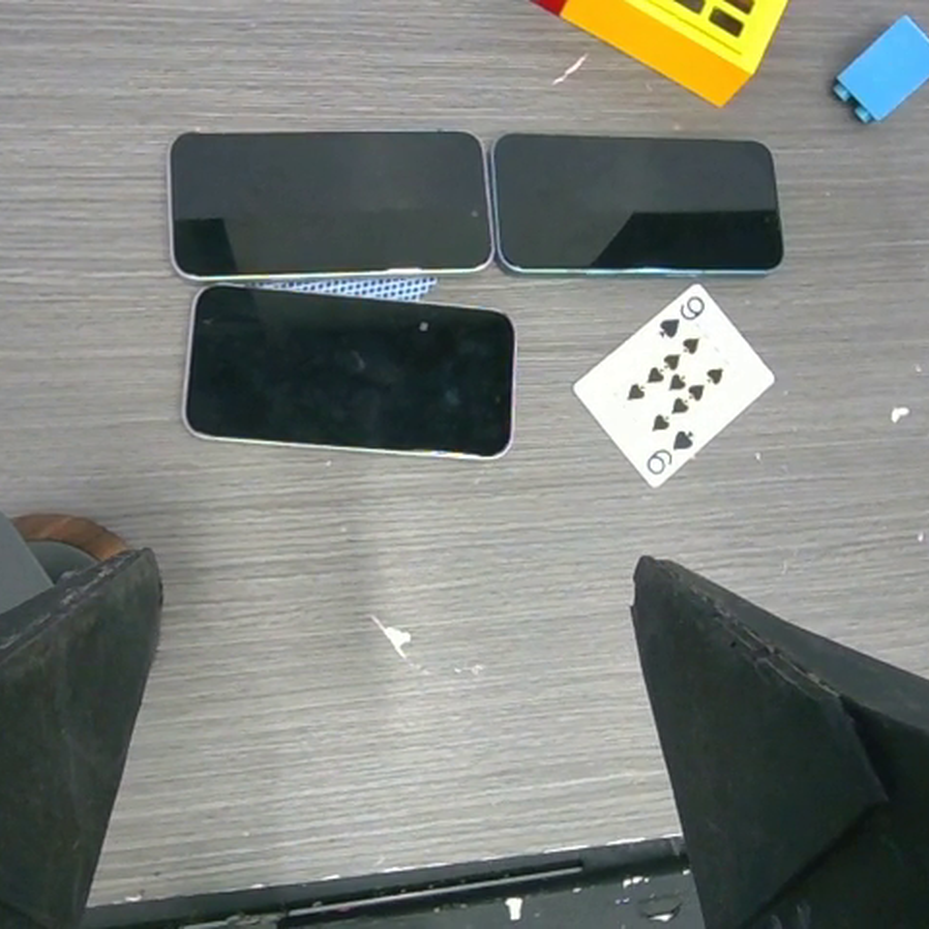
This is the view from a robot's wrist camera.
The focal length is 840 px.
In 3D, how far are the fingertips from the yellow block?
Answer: The gap is 36.3 centimeters.
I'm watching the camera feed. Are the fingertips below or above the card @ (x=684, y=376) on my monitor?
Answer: The fingertips appear below the card @ (x=684, y=376) in the 2D image.
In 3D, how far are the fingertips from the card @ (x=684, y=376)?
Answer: The gap is 29.9 centimeters.
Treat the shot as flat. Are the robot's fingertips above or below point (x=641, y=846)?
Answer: The robot's fingertips appear above point (x=641, y=846) in the shot.
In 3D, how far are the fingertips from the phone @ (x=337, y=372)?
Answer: The gap is 23.5 centimeters.
